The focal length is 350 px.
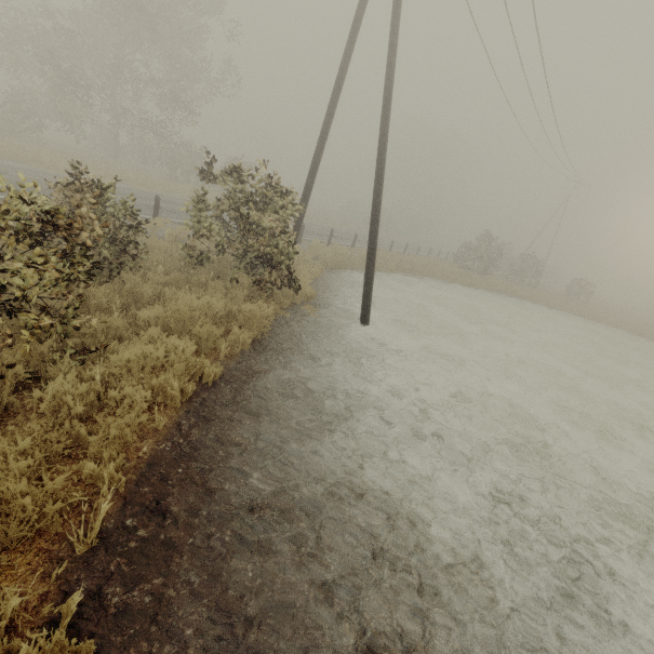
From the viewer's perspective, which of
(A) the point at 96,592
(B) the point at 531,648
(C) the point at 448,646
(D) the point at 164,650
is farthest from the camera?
(B) the point at 531,648

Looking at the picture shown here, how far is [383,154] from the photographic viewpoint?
8956 mm

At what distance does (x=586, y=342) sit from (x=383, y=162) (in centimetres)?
1653

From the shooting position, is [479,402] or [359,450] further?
[479,402]

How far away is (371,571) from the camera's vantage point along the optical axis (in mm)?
3264

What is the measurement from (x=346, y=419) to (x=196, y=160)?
94.4 ft

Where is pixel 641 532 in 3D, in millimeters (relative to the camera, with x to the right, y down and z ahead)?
(4684, 3057, 5158)

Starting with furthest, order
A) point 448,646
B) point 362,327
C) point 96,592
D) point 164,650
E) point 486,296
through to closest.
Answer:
1. point 486,296
2. point 362,327
3. point 448,646
4. point 96,592
5. point 164,650

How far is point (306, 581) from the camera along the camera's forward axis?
9.83ft

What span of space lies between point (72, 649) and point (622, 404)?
13542mm

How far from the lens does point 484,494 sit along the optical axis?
4.81 m

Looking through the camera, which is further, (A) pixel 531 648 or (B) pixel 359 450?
(B) pixel 359 450

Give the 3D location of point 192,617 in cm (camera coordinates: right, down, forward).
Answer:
(-97, 211, 251)

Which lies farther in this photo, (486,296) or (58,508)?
(486,296)

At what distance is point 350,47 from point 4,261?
9.90 metres

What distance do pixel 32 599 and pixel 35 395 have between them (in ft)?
5.71

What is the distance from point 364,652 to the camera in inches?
104

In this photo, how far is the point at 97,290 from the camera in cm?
520

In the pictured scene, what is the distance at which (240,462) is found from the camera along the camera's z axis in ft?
13.0

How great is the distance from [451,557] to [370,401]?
274 centimetres

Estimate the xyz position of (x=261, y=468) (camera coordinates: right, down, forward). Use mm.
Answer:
(-753, 1622, 3963)

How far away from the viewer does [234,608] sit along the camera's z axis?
8.67ft

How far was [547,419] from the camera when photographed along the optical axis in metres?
7.87
